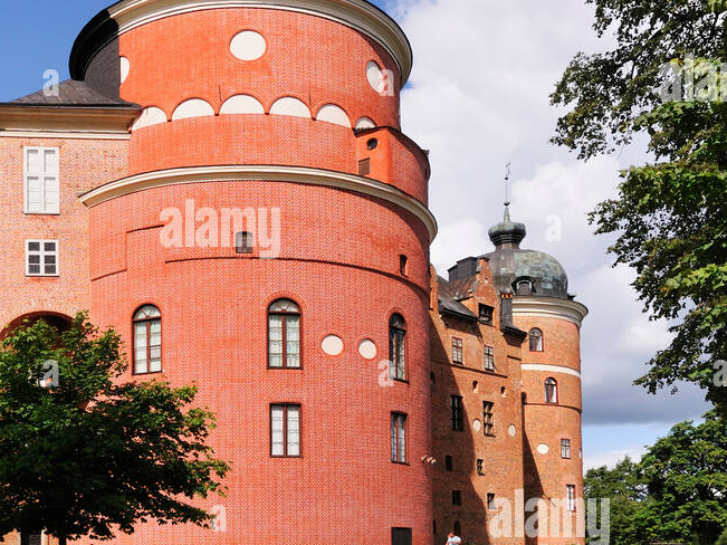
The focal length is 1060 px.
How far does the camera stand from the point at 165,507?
67.9 ft

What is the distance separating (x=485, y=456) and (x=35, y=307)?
31384 mm

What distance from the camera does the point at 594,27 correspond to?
1212 inches

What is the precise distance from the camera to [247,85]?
4052 cm

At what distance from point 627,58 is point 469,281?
3754 cm

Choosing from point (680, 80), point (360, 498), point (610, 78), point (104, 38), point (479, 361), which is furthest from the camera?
point (479, 361)

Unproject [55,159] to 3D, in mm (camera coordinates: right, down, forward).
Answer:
(-12368, -4583, 41437)

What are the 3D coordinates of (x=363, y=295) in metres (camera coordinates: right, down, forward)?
(-0.04, 0.85, 39.82)

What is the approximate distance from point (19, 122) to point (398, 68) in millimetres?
16537

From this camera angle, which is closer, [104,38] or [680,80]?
[680,80]

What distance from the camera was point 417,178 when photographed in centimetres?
4506

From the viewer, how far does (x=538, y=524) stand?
71295mm

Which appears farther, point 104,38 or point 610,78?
point 104,38

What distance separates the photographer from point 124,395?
20514mm

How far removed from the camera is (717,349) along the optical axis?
27203mm

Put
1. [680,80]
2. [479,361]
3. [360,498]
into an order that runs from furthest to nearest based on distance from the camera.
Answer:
[479,361] > [360,498] > [680,80]

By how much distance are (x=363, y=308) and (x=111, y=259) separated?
31.9 ft

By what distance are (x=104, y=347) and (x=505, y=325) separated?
1962 inches

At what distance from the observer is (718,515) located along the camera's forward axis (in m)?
66.9

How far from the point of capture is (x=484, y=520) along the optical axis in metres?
61.5

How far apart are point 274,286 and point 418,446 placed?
9073mm

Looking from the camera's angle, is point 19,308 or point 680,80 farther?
point 19,308

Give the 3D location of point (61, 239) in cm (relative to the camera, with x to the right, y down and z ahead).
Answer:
(-1190, -132, 4078)
